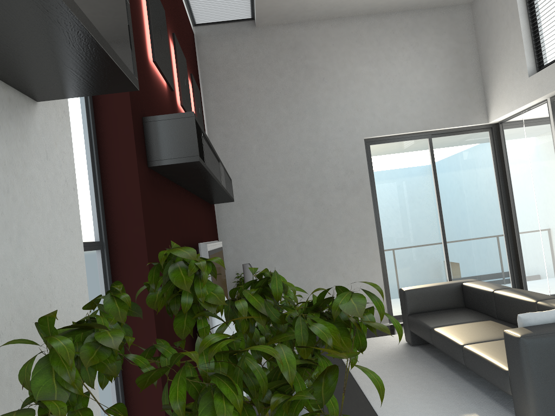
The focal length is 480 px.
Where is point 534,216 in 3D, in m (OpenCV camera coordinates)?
(3.44, 0.11, 6.44)

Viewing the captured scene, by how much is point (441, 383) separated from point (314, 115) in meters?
4.07

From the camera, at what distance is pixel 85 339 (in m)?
0.85

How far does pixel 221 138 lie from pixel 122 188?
4395 mm

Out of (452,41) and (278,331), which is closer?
(278,331)

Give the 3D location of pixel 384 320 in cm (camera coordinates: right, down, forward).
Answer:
(151, 159, 681)

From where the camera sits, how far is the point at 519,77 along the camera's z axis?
20.0 ft

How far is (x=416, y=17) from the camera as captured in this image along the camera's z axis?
23.2ft

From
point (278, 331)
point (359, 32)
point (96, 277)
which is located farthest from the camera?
point (359, 32)

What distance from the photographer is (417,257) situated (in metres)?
6.98

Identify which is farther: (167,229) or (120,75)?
(167,229)

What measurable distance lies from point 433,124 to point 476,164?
902 mm

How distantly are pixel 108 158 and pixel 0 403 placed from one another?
170cm

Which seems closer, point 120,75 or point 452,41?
point 120,75

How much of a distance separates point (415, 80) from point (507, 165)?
1812 mm

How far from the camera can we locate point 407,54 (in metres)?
7.04

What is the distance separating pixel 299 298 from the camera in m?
6.79

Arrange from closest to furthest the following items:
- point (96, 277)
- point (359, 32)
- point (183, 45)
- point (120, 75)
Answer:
1. point (120, 75)
2. point (96, 277)
3. point (183, 45)
4. point (359, 32)

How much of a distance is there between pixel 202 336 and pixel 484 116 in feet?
23.1

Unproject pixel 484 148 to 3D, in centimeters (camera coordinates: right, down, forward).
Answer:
(307, -89, 713)

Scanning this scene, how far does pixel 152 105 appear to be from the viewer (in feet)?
10.5

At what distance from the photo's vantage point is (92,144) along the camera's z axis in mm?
2531

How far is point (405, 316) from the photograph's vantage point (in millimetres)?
5547
